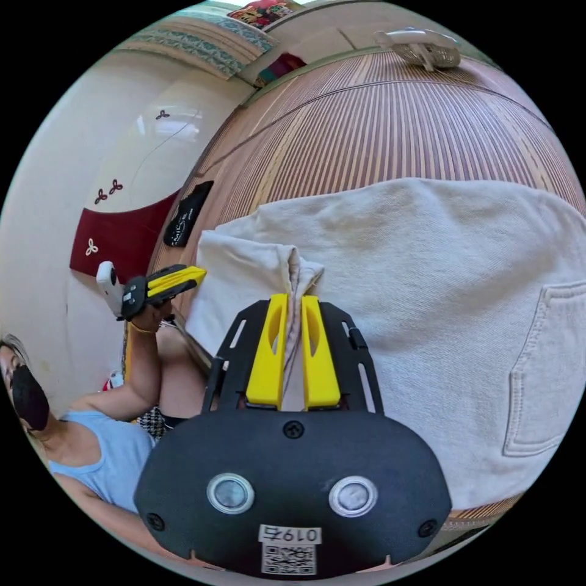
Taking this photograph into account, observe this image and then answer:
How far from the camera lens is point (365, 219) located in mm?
203

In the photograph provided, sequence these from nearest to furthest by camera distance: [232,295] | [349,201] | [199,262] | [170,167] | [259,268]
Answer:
[349,201] → [259,268] → [232,295] → [199,262] → [170,167]

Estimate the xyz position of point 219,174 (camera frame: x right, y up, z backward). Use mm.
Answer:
(-426, 678, -758)

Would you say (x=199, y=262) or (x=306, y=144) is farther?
(x=199, y=262)

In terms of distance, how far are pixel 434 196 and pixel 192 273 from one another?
539 mm

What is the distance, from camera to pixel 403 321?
0.162m

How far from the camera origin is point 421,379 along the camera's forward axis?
5.67 inches

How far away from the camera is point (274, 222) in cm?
28.8

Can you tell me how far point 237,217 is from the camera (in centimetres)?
47.0

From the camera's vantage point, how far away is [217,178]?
76.8 centimetres

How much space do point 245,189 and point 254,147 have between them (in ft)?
0.956

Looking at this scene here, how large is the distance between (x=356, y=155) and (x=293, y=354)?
0.379m

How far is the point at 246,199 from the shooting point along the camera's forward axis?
1.506 ft

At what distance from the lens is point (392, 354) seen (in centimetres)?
17.0

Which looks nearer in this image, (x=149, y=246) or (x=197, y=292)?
(x=197, y=292)

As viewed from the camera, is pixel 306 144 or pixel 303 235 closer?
pixel 303 235

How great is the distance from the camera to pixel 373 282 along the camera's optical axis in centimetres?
19.6

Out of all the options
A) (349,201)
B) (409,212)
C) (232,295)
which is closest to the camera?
(409,212)

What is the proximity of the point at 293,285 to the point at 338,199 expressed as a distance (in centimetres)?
14.7

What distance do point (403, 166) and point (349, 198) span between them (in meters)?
0.116

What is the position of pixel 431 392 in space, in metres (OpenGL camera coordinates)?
(0.146, -0.103, -0.134)

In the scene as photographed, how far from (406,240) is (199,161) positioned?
1.759m

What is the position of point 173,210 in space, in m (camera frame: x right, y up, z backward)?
(-1.017, 0.708, -1.103)
